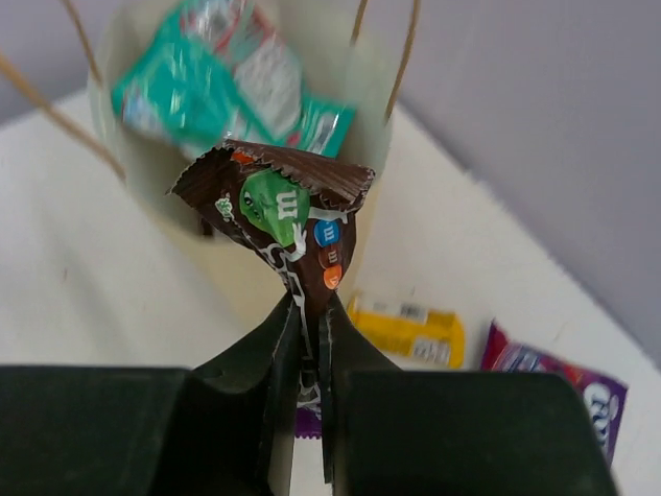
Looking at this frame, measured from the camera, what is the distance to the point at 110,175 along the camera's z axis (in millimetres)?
534

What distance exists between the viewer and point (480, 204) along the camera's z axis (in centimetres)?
54.1

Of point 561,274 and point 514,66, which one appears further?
point 561,274

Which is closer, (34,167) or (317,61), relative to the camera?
(317,61)

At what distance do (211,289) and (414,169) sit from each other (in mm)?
307

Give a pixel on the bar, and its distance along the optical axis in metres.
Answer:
(408, 331), 0.447 metres

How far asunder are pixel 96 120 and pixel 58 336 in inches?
11.71

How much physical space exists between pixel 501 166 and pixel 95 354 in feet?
1.724

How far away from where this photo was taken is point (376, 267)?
0.497 metres

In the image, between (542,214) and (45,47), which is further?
(45,47)

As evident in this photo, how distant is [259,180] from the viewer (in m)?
0.109

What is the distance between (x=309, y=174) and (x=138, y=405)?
8.4 centimetres

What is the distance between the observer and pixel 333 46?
310 millimetres

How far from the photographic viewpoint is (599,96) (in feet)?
1.199

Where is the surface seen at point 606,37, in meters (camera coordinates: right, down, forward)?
(0.226, -0.173, 0.335)

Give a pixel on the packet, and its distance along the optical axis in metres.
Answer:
(602, 402), 0.033 metres

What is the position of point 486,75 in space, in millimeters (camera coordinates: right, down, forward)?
(174, -193, 456)

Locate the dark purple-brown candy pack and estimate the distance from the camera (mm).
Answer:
(293, 221), 110 mm

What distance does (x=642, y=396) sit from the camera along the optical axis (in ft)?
1.465

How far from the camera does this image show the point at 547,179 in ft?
1.517
